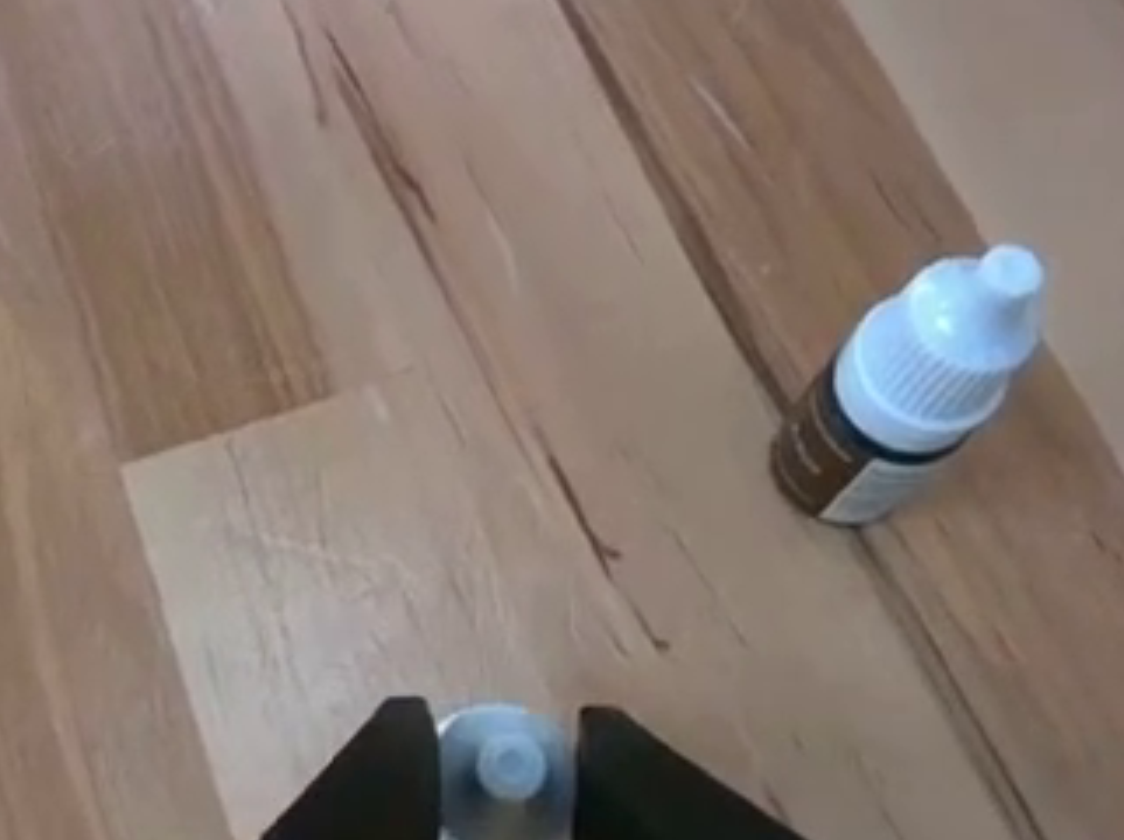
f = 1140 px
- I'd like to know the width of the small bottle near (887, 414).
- 1.7 centimetres
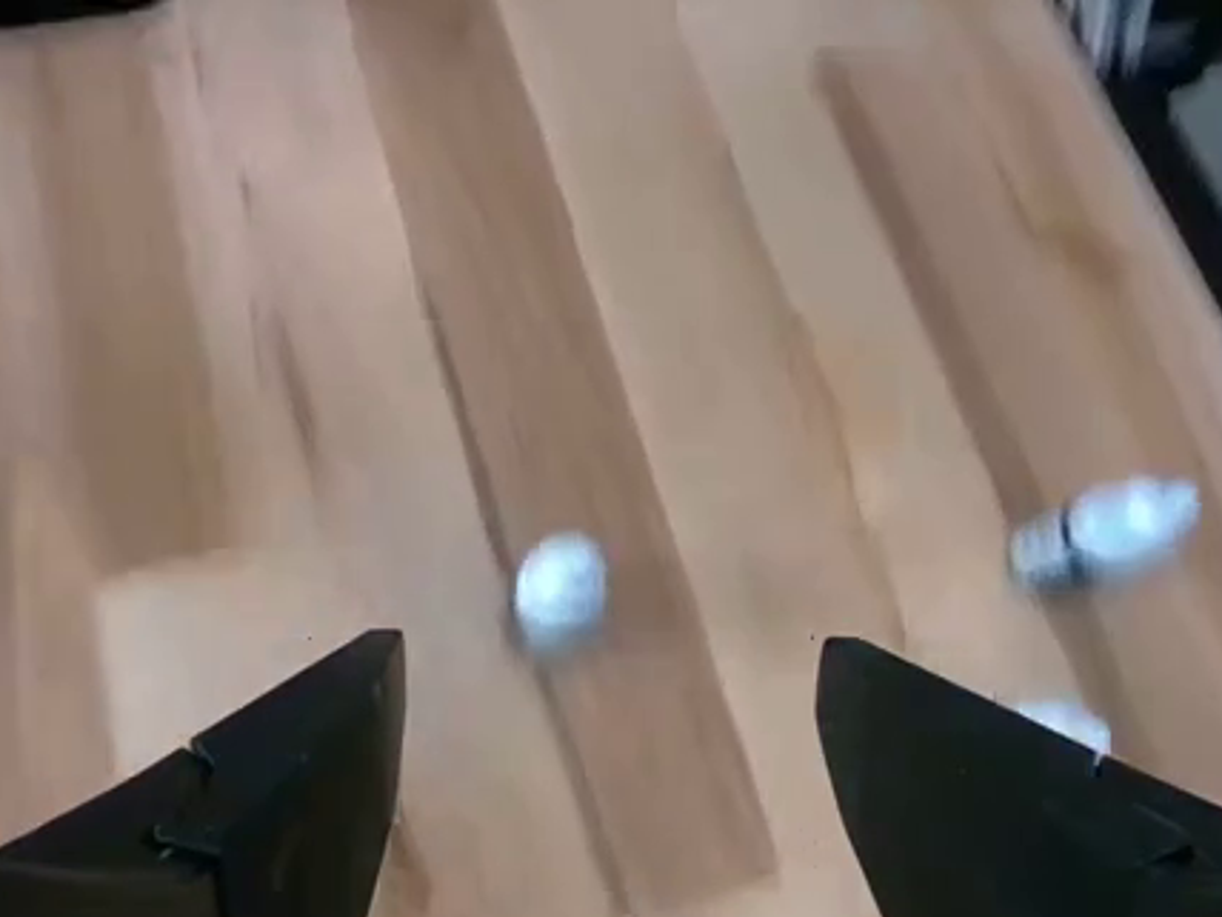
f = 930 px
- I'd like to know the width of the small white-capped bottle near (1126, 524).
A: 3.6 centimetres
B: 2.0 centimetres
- B
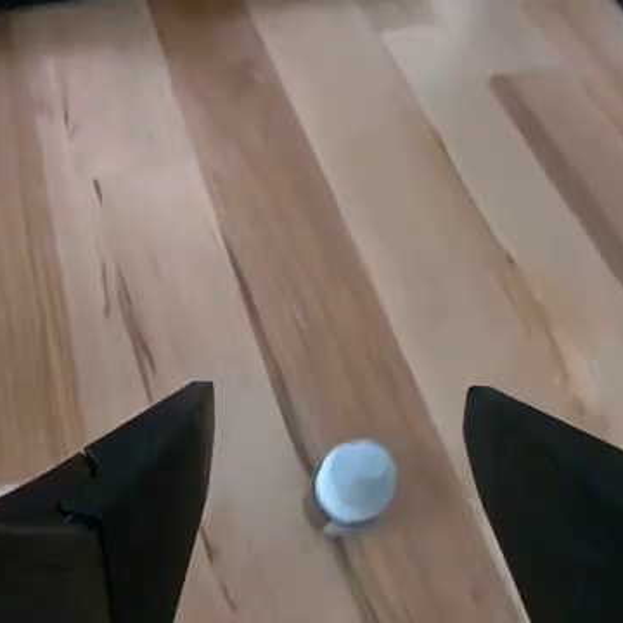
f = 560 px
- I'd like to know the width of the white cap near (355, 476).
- 1.9 centimetres
